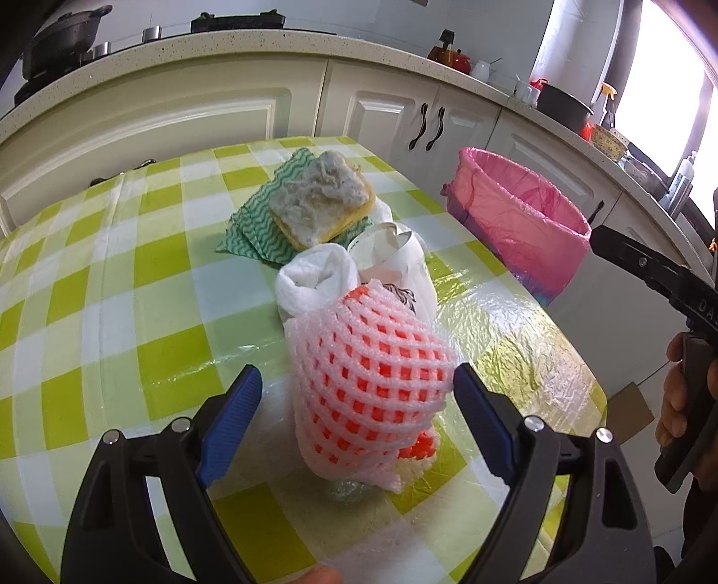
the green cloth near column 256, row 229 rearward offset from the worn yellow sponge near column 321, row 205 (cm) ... 4.7
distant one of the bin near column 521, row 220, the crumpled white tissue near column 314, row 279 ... bin
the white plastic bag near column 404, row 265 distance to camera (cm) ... 16.9
